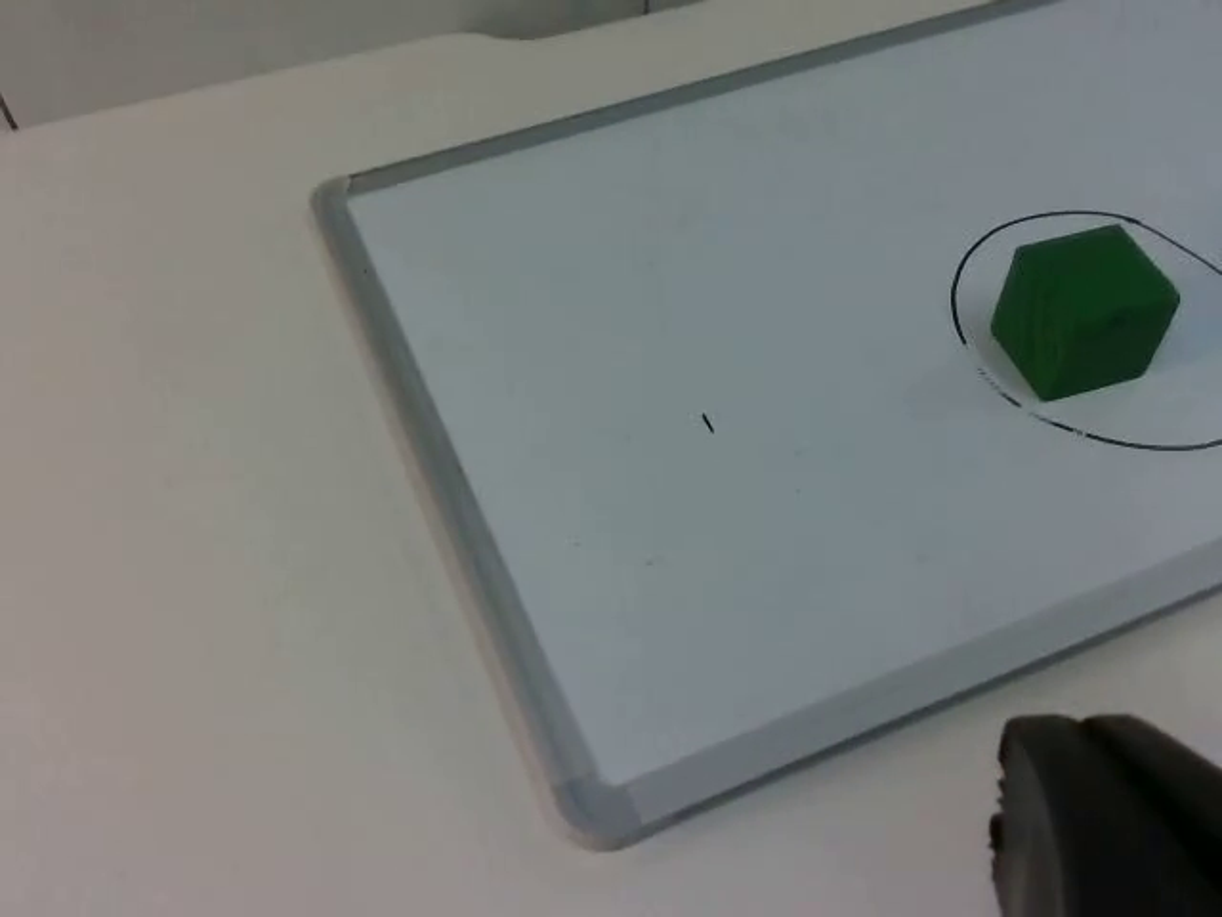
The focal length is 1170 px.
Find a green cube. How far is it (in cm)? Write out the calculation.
Location: (1089, 306)
Edges: (1066, 237), (1104, 387)
Span in the image = sqrt((1104 - 1066)**2 + (387 - 237)**2) = 155 px
Actual span ~ 6.6 cm
Distance = focal length * actual span / span in the image = 1170 * 6.6 / 155 = 49.8 cm
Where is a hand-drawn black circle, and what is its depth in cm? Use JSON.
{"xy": [1051, 214], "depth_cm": 58.8}
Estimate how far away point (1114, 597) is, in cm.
44.6
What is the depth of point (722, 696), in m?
0.42
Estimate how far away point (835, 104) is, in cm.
65.6
